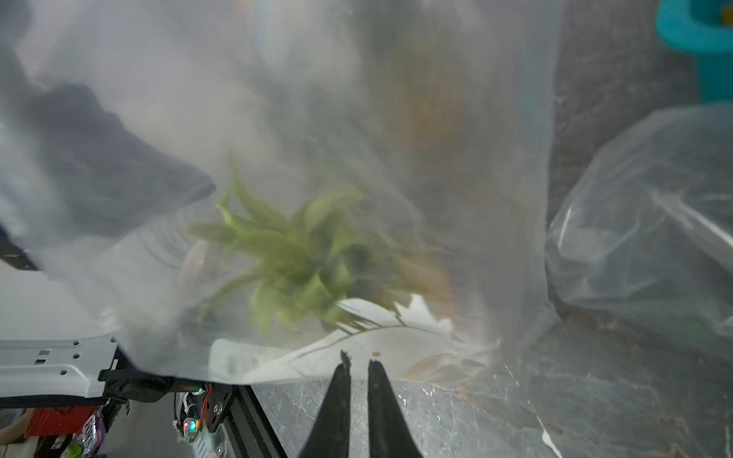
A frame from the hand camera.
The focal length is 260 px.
Does pixel 177,410 or pixel 586,101 sit farther from the camera?

pixel 177,410

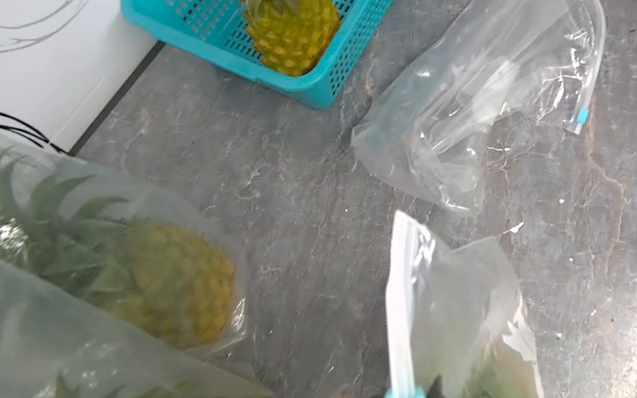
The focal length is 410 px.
Does pixel 155,290 or pixel 45,11 sit farther from the camera?

pixel 45,11

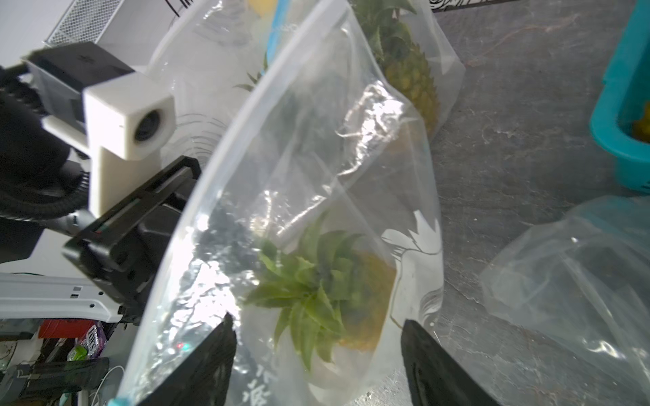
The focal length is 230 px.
Does pixel 525,95 or pixel 155,119 sit farther from the camera?

pixel 525,95

